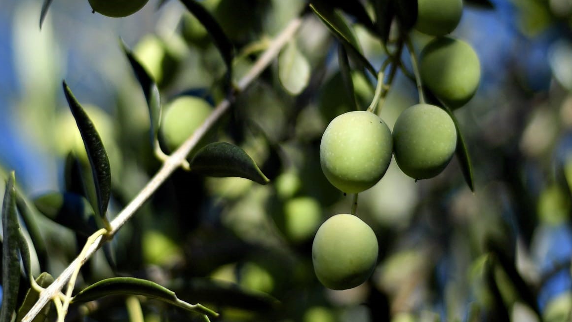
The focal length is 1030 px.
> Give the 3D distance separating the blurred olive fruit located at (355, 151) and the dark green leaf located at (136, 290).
Approximately 0.072 m.
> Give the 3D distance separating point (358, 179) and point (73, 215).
Approximately 0.100 m.
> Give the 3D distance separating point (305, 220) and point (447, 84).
Approximately 0.092 m.
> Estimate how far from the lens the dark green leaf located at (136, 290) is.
Approximately 0.286 m.
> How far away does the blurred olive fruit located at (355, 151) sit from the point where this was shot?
Approximately 0.288 m.
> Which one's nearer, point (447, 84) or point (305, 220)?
Point (447, 84).
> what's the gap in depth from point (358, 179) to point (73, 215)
Approximately 0.043 m.
